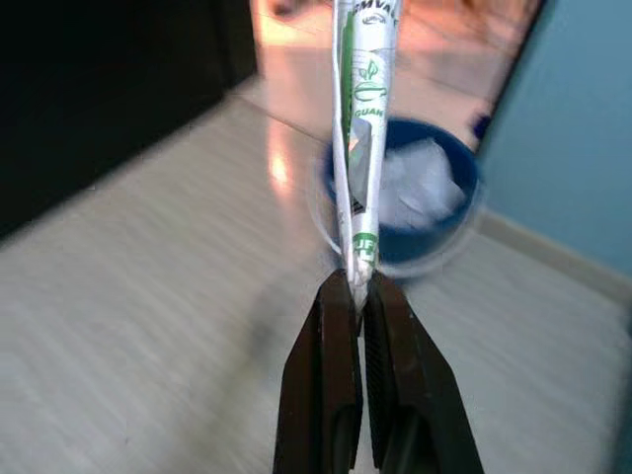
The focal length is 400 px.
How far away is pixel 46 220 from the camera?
3.393 ft

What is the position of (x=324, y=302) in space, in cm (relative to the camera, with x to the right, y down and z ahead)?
(0.2, 1.5, 9.0)

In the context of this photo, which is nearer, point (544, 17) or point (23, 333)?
point (544, 17)

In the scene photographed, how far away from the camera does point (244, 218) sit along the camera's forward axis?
41.08 inches

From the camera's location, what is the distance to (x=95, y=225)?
1.03m

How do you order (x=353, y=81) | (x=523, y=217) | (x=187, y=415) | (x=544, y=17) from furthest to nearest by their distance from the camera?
1. (x=523, y=217)
2. (x=187, y=415)
3. (x=544, y=17)
4. (x=353, y=81)

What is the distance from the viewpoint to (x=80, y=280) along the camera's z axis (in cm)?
93.7

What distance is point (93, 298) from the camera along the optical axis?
91.2 centimetres

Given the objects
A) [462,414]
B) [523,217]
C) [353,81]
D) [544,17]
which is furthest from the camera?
[523,217]

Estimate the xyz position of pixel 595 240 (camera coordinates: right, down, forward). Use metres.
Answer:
(0.581, 0.012, 0.841)

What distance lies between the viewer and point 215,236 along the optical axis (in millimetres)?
1010

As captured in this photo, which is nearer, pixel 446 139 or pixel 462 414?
pixel 462 414

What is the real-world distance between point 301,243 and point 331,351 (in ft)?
3.02

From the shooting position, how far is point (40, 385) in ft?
2.68

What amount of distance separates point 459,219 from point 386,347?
0.66 metres

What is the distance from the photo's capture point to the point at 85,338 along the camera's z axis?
0.86 meters

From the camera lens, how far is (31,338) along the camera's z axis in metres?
0.87

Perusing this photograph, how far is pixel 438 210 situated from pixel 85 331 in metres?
0.78

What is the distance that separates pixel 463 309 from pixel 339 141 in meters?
0.86

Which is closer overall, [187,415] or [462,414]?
[462,414]

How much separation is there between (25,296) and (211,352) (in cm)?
45.7

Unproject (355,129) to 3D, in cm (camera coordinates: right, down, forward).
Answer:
(1.1, -3.0, 11.7)

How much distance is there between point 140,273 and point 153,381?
260mm
